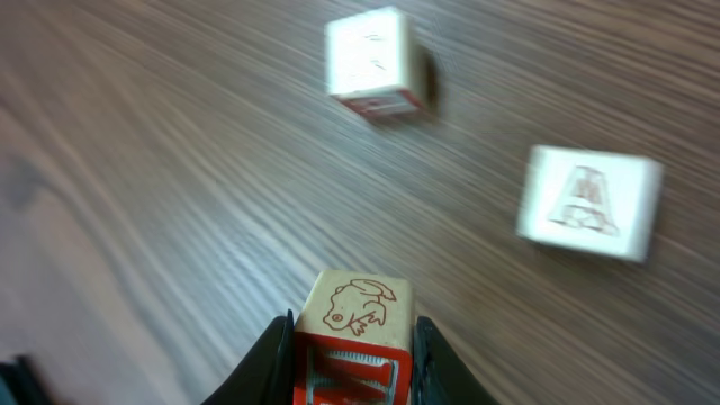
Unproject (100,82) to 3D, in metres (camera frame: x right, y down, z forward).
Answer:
(-0.176, -0.082, 0.249)

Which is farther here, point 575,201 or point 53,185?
point 53,185

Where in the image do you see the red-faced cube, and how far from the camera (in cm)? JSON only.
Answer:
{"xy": [351, 309], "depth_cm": 9.1}

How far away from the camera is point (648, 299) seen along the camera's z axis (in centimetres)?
12.6

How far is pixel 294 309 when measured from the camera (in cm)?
18.2

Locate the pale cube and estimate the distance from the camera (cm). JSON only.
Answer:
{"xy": [377, 63], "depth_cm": 13.6}

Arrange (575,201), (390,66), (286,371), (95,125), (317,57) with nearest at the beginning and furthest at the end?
(286,371)
(575,201)
(390,66)
(317,57)
(95,125)

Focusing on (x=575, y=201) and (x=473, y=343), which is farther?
(x=473, y=343)

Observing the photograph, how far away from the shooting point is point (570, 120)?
13.7 centimetres

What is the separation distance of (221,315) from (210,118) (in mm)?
111

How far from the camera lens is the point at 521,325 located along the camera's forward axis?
0.467ft

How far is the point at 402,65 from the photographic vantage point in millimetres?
133

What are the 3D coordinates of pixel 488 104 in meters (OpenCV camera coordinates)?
(0.054, -0.040, 0.149)

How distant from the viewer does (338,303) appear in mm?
93

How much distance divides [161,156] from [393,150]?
149 mm

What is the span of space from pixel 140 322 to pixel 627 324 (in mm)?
255

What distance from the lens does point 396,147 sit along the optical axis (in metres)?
0.164

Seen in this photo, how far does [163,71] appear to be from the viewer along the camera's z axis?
224 mm
